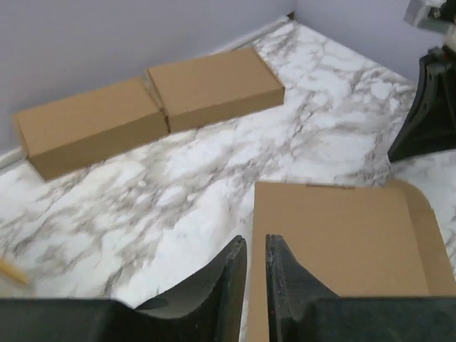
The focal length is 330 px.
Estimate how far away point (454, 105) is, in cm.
34.2
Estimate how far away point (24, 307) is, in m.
0.033
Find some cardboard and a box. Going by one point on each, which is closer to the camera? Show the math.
Cardboard: at (371, 242), depth ≈ 35.7 cm
Box: at (71, 133), depth ≈ 42.9 cm
Compare the depths: 35.7 < 42.9
Closer to the camera: cardboard
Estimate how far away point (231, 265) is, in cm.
10.4
